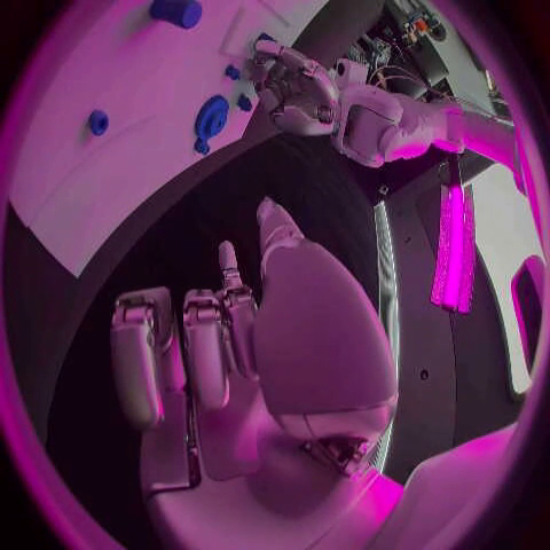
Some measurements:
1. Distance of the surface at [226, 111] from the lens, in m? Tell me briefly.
The surface at [226, 111] lies at roughly 0.180 m from the camera.
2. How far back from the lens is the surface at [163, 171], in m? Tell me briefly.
The distance between the lens and the surface at [163, 171] is 0.175 m.
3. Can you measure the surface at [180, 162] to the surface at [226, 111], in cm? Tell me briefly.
The 3D distance between the surface at [180, 162] and the surface at [226, 111] comes to 9.6 cm.
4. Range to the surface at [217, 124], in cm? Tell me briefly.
The camera sees the surface at [217, 124] at a depth of 18.1 cm.
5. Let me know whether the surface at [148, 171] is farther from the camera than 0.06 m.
Yes
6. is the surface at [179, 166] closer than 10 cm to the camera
No
